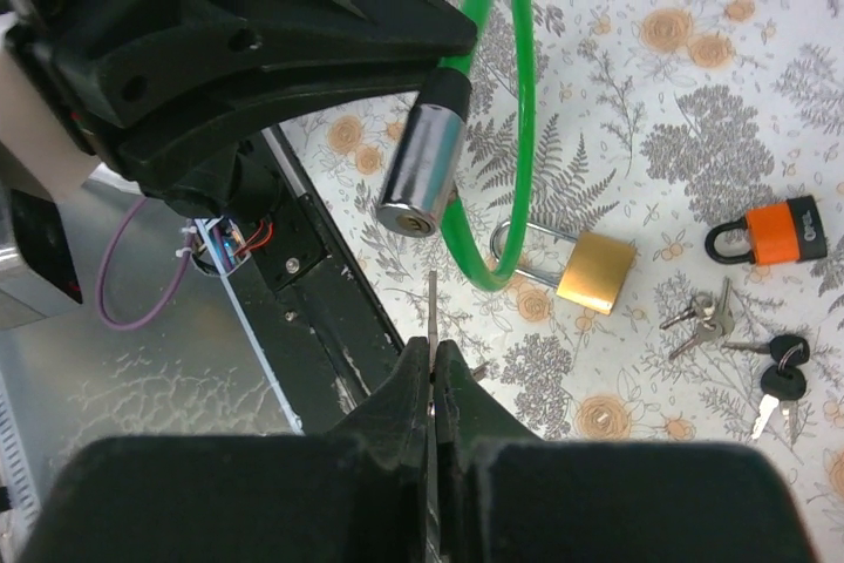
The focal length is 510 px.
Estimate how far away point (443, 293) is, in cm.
45.1
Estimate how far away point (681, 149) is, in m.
0.403
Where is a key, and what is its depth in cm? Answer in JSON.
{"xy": [785, 346], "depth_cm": 35.6}
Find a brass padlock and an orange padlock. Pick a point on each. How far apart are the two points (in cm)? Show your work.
Brass padlock: pixel (589, 284), depth ≈ 39.5 cm
Orange padlock: pixel (782, 225), depth ≈ 35.3 cm
Gap across the image ≈ 13.1 cm
Depth gap = 39.5 − 35.3 = 4.2 cm
Straight-line distance = √(gap across the image² + depth gap²) = √(13.1² + 4.2²) = 13.8 cm
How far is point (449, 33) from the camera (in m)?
0.171
